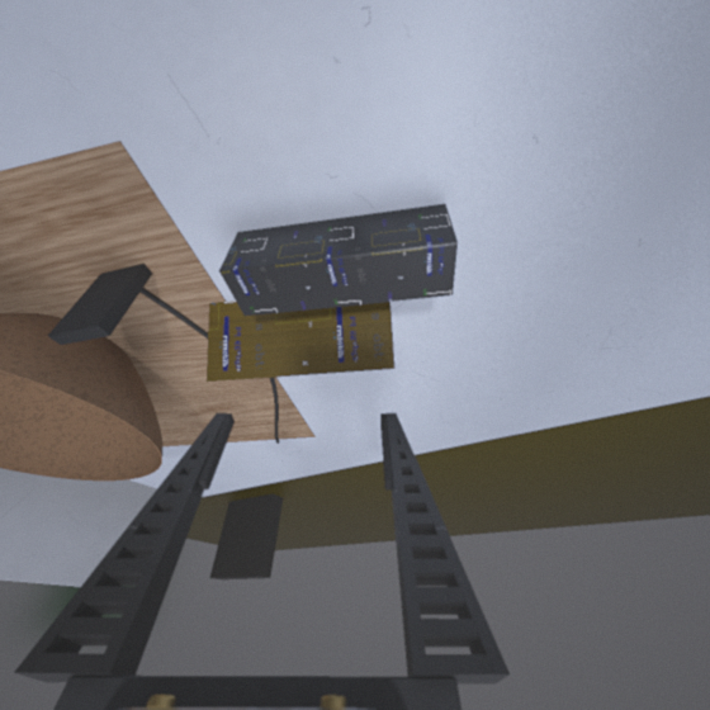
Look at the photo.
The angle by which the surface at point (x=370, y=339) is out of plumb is 29°.
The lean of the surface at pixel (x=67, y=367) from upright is 28°.
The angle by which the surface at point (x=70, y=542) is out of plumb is 0°.
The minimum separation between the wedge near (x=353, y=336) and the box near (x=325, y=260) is 2 cm.
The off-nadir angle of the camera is 51°.
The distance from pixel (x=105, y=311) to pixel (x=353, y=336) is 16 cm.
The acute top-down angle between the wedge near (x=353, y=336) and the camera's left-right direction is 9°.
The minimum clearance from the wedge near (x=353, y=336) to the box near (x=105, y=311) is 4 cm.
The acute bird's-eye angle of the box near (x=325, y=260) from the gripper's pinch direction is 9°.
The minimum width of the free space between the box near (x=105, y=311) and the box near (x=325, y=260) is 8 cm.
